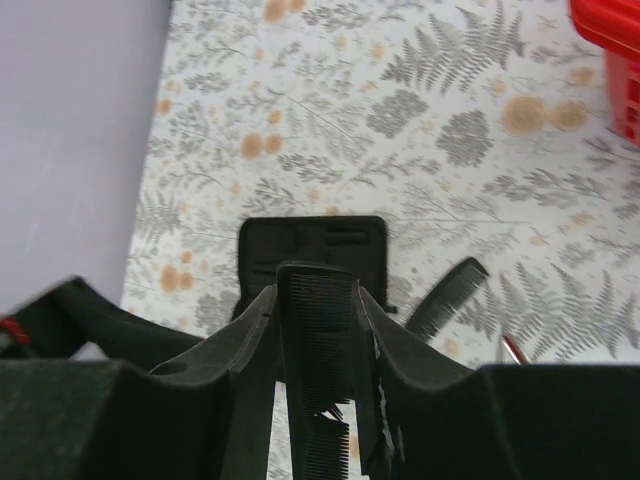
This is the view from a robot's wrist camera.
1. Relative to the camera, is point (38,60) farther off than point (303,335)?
Yes
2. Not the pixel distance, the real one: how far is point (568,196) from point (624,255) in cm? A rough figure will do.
I get 7 cm.
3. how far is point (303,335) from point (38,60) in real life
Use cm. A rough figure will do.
It's about 68 cm.
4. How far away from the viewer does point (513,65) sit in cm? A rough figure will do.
It's 40 cm away.
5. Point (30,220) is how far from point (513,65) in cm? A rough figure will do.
Looks like 71 cm.
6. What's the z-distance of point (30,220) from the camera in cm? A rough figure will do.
Depth: 61 cm.
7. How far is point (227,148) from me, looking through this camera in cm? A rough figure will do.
Close to 60 cm.
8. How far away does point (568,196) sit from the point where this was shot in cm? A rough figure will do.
Somewhere near 37 cm.
